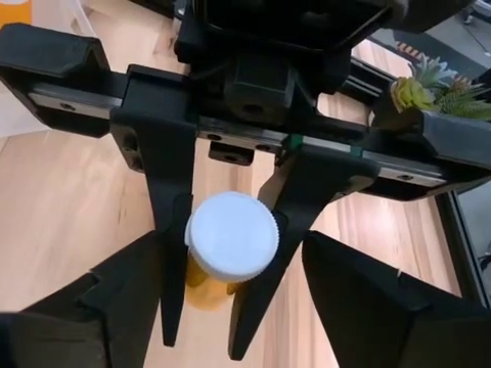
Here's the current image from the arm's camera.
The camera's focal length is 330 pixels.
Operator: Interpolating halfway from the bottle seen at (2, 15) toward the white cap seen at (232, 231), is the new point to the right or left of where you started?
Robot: right
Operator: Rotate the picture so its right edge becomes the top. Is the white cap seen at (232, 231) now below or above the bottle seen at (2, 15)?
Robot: above
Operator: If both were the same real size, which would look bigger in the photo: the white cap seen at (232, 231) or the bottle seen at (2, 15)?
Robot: the white cap
